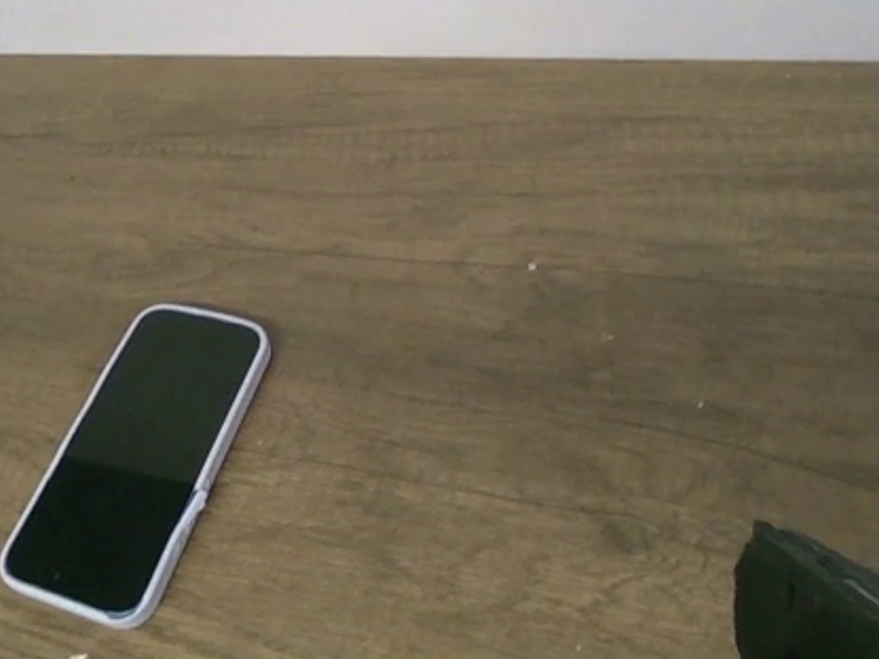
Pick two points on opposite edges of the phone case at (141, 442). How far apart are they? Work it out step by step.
Actual size ≈ 15.4 cm
Opposite edges: (64, 609), (204, 308)
Size in the image = √((204 - 64)² + (609 - 308)²) = 332 px
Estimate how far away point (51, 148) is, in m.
0.551
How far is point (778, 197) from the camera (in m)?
0.416
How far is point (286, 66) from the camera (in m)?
0.560
